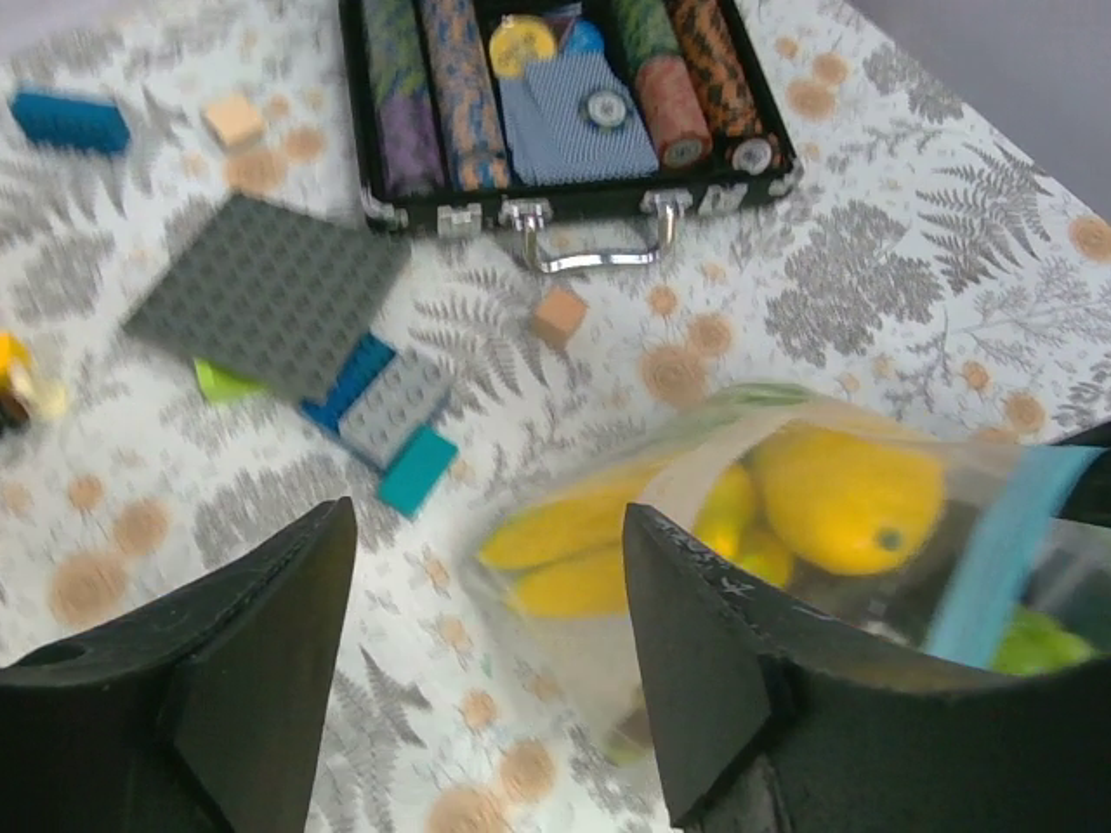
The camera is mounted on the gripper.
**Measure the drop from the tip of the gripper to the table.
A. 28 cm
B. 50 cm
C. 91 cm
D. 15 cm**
A.

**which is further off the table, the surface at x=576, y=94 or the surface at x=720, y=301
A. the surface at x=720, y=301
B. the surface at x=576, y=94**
B.

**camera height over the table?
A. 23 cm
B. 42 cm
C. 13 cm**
B.

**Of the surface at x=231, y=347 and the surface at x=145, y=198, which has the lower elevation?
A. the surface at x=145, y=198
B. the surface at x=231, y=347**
A.

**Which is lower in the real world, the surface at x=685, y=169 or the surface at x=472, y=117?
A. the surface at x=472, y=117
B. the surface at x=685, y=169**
B.

